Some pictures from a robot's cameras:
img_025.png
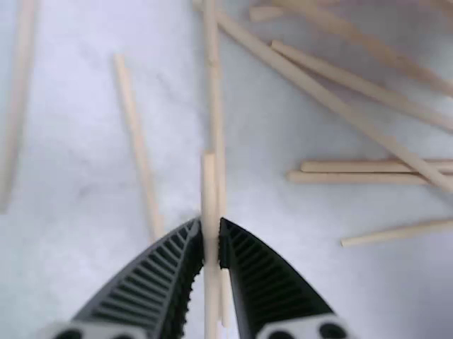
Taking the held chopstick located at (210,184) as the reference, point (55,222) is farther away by 1.9 in.
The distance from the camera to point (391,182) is 6.5 in.
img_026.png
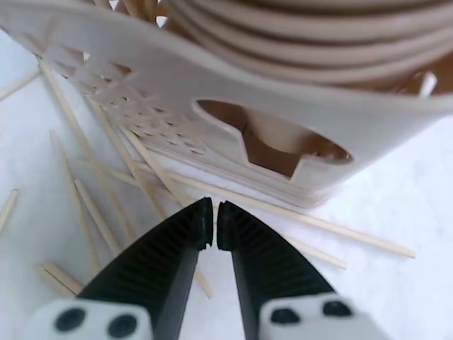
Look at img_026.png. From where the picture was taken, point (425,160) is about 8.4 in away.
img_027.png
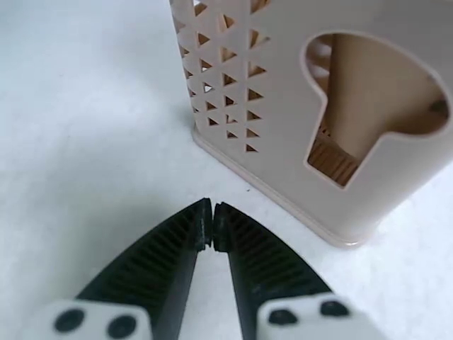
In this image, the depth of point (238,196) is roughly 8.6 in.
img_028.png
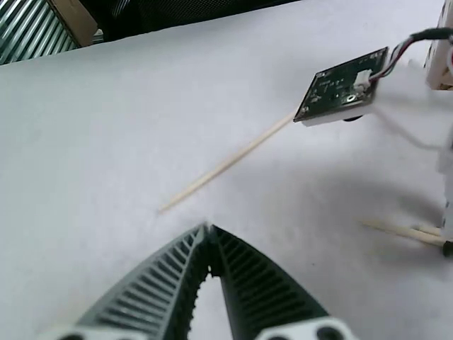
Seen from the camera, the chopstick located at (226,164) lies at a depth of 10.6 in.
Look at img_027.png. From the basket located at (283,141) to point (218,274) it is 3.5 in.
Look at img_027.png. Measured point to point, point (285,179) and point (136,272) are 4.7 in apart.
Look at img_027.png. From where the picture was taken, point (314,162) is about 6.6 in away.
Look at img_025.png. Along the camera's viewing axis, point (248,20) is 5.3 in out.
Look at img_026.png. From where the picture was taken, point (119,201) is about 9.1 in away.
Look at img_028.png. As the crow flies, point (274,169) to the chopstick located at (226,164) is 1.6 in.
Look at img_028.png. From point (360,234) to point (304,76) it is 6.8 in.
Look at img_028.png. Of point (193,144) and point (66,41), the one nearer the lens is point (193,144).
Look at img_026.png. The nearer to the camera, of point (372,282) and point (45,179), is point (372,282).
